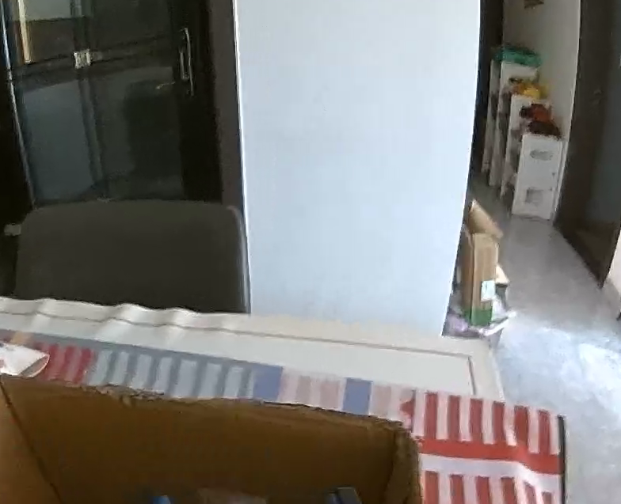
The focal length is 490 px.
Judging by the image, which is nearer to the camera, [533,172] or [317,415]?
[317,415]

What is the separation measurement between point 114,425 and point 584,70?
338.2 centimetres

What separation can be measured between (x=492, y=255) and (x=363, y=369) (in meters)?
0.974

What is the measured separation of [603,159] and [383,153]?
2138mm

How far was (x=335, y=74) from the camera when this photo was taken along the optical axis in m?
1.188

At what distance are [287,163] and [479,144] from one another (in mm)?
3211

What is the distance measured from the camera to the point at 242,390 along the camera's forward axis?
0.445m

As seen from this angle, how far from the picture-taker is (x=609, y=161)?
252.3 centimetres

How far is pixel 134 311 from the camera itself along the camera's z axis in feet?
1.911

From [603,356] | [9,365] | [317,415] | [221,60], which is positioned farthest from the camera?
[603,356]

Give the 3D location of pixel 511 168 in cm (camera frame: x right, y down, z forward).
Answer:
(147.6, -67.3, 338.6)

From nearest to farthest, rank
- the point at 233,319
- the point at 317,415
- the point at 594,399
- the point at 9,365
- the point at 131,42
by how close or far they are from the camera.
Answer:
the point at 317,415
the point at 9,365
the point at 233,319
the point at 131,42
the point at 594,399

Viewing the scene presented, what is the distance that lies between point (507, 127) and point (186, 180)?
113.93 inches

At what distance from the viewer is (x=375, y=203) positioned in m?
1.320

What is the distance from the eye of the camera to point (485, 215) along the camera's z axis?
1.439 metres

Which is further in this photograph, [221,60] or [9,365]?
[221,60]

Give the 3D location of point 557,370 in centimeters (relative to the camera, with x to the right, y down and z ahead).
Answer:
(97.2, 40.3, 169.4)

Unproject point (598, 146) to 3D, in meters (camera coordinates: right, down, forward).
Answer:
(1.829, -0.774, 2.701)

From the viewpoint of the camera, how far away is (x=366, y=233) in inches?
53.42

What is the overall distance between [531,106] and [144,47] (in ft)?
9.568

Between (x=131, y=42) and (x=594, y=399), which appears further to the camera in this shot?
(x=594, y=399)

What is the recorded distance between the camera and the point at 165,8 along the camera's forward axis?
4.053 ft

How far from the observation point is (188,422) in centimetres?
22.8
